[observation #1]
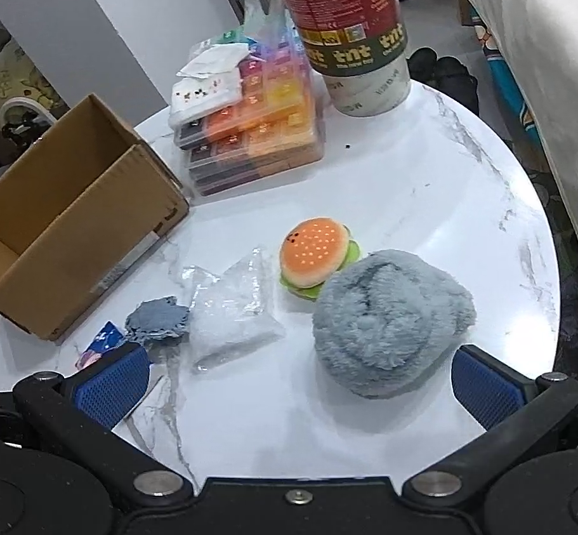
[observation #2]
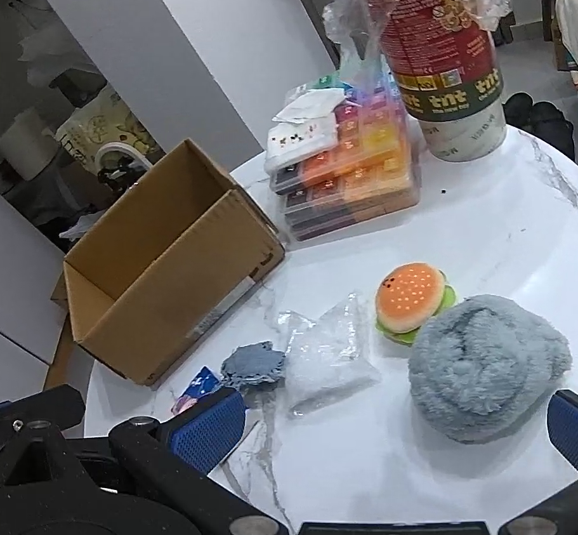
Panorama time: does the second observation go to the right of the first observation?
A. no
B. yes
A
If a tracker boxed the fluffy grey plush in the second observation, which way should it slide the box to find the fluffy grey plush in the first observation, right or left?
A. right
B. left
B
